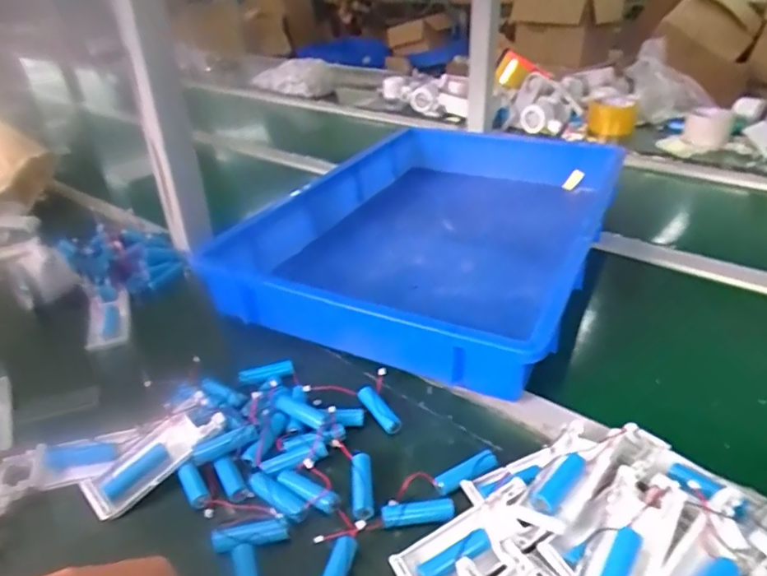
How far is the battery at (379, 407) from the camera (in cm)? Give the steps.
Endpoints: (360, 388), (397, 431)
Actual span ≈ 4.9 cm
Span in the image = √((397 − 360)² + (431 − 388)²) = 57 px
Focal length ≈ 550 px
Depth = focal length × actual span ÷ span in the image = 550 × 4.9 ÷ 57 = 47.3 cm
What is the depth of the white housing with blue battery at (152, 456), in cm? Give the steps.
Endpoints: (90, 507), (216, 409)
Actual span ≈ 12.2 cm
Span in the image = √((216 − 90)² + (507 − 409)²) = 160 px
Depth = focal length × actual span ÷ span in the image = 550 × 12.2 ÷ 160 = 41.9 cm
